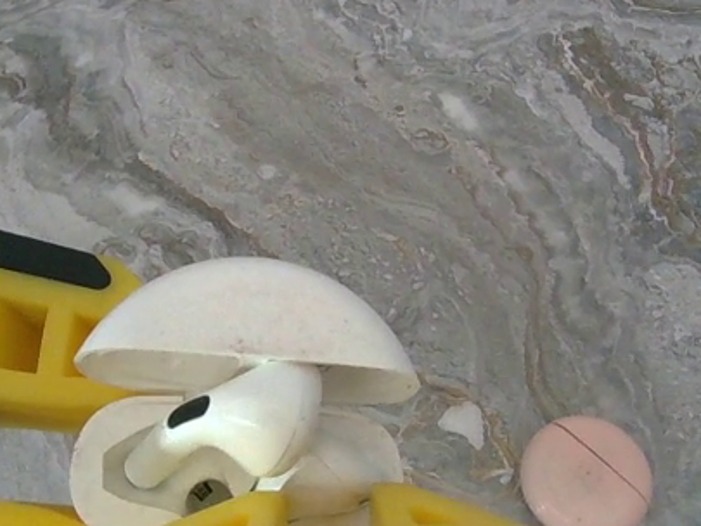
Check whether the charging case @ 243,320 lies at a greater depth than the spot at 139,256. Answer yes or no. No
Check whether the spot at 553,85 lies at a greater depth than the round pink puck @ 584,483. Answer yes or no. Yes
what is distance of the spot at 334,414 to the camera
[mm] Approximately 97 mm
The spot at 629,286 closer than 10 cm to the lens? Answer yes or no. No
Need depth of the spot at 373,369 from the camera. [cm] Approximately 8.9 cm
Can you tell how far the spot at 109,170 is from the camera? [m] Approximately 0.407 m
